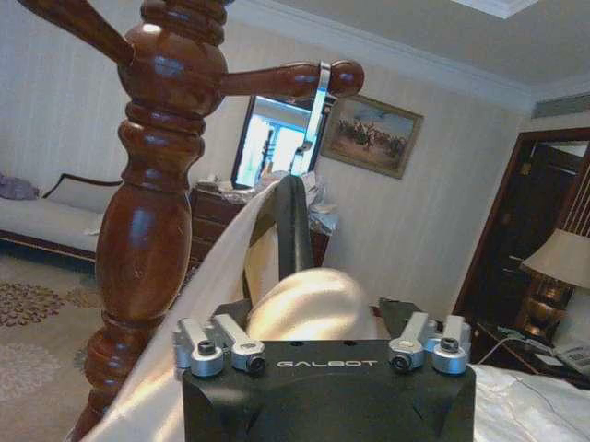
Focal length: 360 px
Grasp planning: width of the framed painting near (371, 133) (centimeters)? About 81.9 centimeters
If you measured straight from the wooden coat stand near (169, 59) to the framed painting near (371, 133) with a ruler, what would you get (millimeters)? About 3272 millimeters
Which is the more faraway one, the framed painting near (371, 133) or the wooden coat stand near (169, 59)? The framed painting
